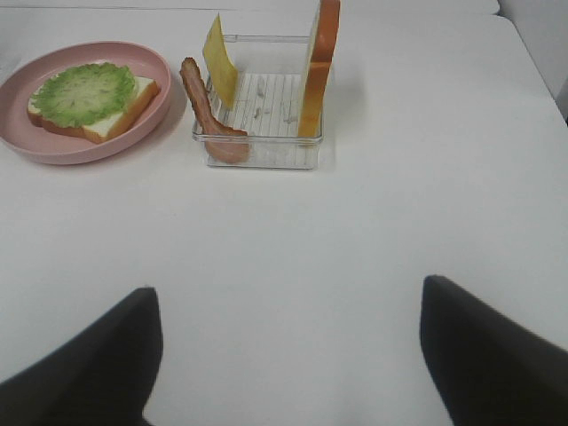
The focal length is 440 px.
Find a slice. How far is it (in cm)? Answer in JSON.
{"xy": [326, 24], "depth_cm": 41.1}
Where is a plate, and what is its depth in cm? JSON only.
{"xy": [40, 145], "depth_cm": 49.9}
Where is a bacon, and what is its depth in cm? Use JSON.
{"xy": [233, 153], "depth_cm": 46.5}
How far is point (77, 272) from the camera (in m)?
0.40
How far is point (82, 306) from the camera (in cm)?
38.0
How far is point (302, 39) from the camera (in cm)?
55.5
